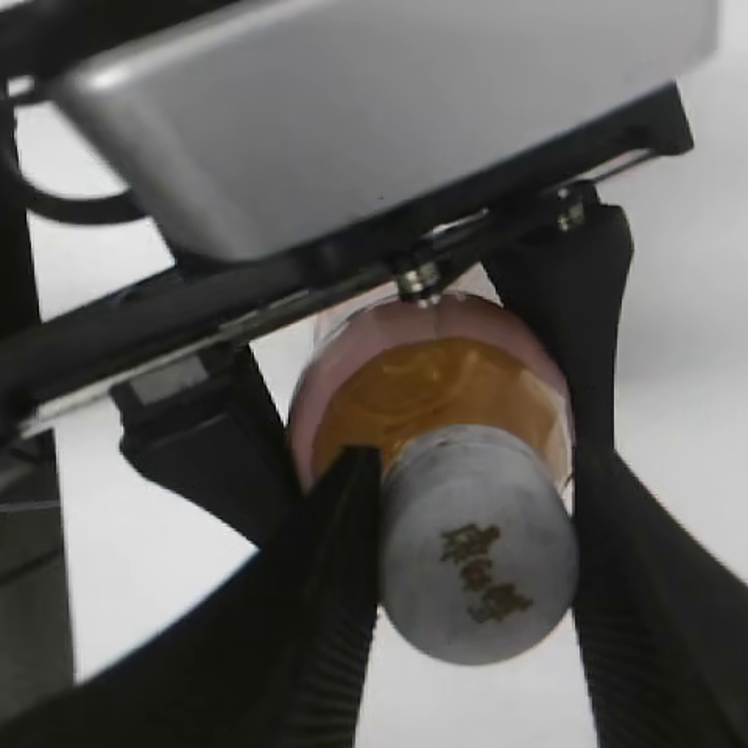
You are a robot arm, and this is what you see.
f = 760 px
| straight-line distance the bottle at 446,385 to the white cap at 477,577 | 43 millimetres |
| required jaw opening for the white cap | 25 millimetres |
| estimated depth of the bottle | 134 millimetres |
